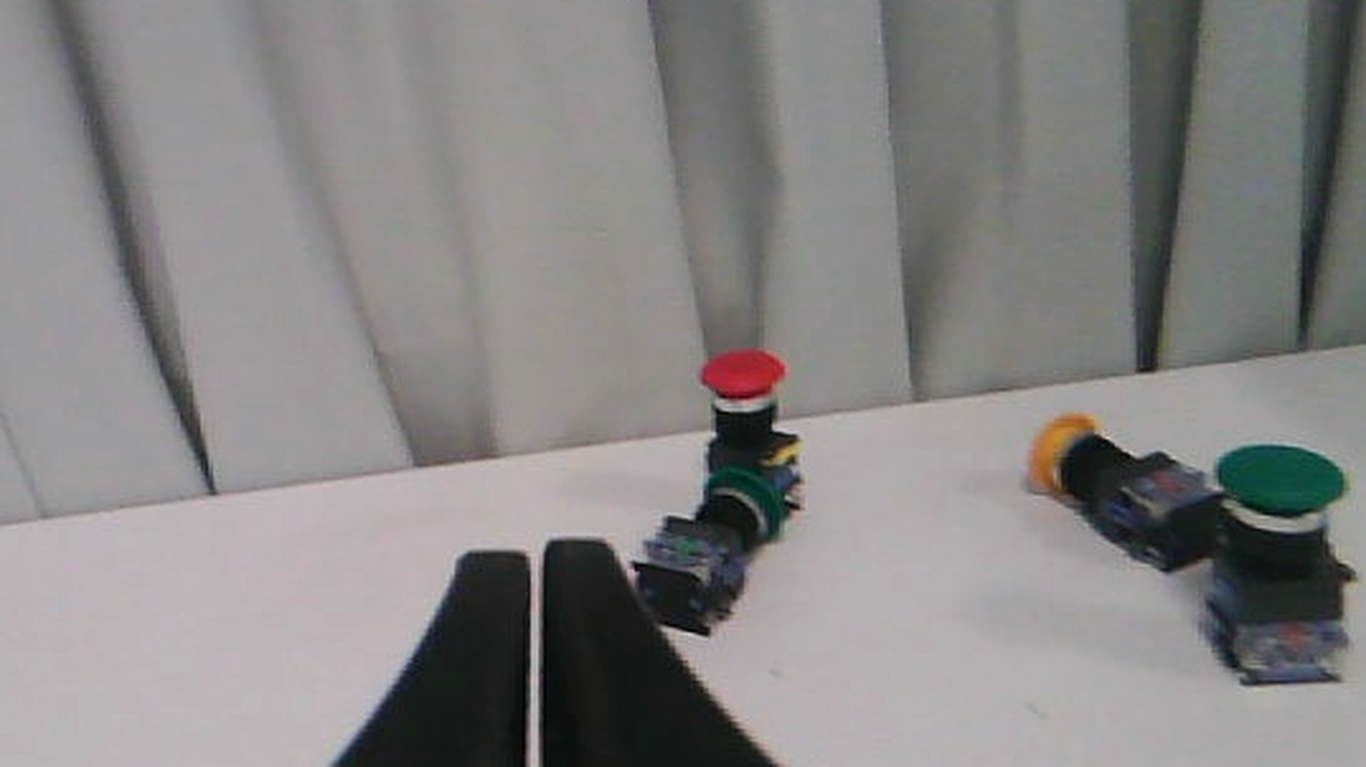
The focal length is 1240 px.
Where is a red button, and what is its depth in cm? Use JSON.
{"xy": [737, 374], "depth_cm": 56.7}
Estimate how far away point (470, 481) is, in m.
0.67
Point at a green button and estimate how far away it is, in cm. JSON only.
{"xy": [1280, 481], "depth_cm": 41.5}
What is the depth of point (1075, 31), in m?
0.60
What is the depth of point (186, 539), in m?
0.66
